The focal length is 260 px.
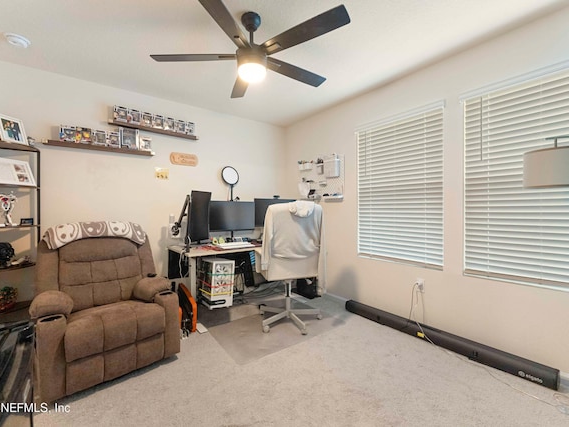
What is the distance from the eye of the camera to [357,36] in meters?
2.03

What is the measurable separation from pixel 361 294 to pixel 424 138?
1888 mm

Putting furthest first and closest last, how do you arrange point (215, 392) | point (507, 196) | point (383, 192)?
point (383, 192) > point (507, 196) > point (215, 392)

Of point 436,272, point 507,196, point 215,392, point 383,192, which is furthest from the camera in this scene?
point 383,192

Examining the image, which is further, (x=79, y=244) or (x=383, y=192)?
(x=383, y=192)

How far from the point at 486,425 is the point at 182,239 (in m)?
3.20

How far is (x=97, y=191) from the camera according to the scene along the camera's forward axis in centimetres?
278

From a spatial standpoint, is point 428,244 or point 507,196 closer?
point 507,196

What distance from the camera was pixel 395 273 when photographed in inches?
112

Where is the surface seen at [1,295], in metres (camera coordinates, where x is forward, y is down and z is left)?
(2.20, 0.71, 2.45)

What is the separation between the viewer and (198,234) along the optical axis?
118 inches

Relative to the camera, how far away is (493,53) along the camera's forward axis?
212 centimetres

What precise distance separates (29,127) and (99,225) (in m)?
1.20

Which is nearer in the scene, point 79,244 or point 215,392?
point 215,392

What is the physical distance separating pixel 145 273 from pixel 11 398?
163 cm

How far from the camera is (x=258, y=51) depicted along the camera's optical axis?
69.2 inches

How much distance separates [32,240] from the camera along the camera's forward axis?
247 cm

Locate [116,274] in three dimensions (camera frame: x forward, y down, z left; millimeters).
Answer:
(2301, 548, 1510)

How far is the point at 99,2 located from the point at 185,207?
1844 millimetres

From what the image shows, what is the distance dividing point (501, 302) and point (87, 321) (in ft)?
10.1

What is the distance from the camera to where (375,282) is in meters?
3.03

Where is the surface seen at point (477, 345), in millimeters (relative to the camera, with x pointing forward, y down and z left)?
(2112, 1067, -1557)

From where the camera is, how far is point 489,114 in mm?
2175
